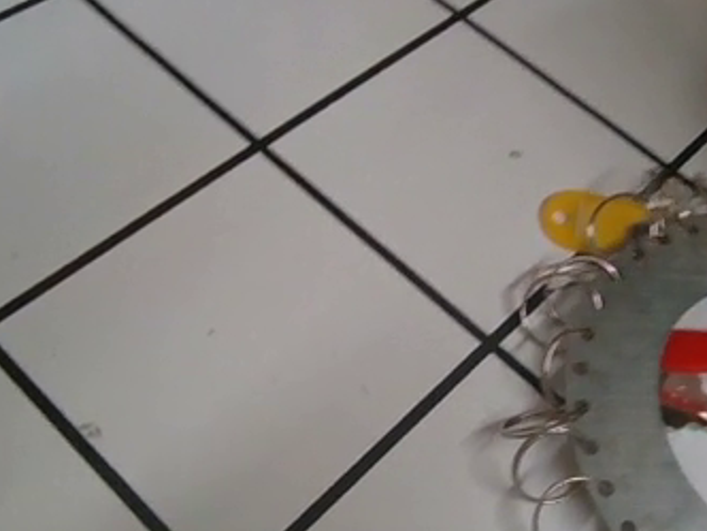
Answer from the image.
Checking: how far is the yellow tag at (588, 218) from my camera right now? I'd estimate 277mm.
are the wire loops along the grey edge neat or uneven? the wire loops are uneven and stick out at different angles.
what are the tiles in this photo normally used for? covering a surface like a floor
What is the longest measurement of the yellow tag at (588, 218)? I'd say 35mm.
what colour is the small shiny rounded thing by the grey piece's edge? yellow
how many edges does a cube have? 12 edges
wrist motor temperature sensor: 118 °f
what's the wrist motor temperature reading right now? 118 °f
